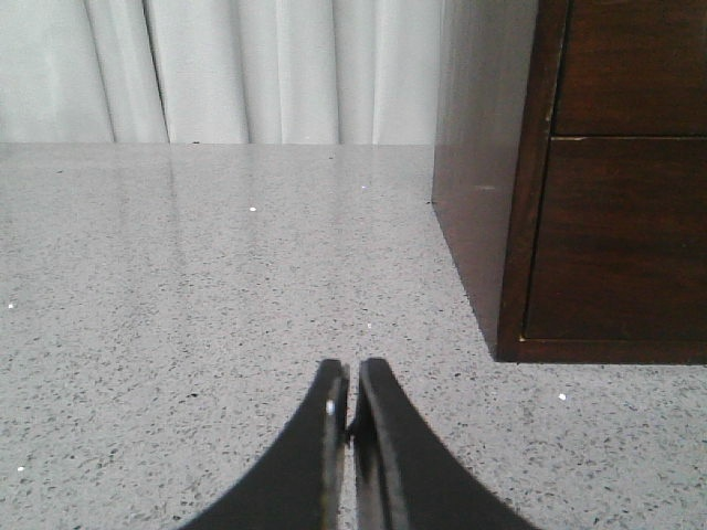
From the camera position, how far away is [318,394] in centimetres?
9.4

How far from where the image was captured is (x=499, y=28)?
271 mm

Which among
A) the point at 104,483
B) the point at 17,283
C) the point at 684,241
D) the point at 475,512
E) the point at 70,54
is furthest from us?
the point at 70,54

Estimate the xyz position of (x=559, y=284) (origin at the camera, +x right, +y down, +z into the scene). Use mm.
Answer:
(97, 20, 259)

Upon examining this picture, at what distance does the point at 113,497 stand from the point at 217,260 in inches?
8.20

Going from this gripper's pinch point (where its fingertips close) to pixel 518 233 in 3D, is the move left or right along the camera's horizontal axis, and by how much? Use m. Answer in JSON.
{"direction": "right", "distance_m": 0.076}

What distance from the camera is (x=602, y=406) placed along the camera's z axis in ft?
0.816

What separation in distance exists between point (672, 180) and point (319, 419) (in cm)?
21.6

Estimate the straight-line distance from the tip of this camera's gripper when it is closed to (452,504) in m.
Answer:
0.052

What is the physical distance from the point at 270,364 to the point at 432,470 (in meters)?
0.213

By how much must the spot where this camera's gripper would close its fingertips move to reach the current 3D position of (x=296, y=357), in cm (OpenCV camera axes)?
(-2.9, 2.6, 16.7)

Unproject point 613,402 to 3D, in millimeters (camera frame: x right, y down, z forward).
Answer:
(119, 73, 251)

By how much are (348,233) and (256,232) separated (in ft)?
0.245

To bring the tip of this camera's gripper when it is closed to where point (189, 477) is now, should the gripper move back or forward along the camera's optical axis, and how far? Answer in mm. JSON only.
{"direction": "forward", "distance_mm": 94}

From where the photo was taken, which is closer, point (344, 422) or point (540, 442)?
point (344, 422)

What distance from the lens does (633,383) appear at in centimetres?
26.3

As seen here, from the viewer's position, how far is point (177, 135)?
0.730 metres

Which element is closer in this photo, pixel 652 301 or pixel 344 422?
pixel 344 422

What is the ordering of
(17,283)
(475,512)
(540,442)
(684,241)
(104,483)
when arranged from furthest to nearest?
(17,283)
(684,241)
(540,442)
(104,483)
(475,512)

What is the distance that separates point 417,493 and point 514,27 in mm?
227

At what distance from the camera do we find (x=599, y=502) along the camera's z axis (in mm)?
201

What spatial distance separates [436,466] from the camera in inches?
2.95

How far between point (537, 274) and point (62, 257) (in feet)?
1.079

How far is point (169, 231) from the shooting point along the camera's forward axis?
1.459 feet

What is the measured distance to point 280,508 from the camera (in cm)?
6.4

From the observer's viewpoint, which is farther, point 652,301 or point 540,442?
point 652,301

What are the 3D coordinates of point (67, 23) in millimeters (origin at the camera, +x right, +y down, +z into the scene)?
(-350, -269, 674)
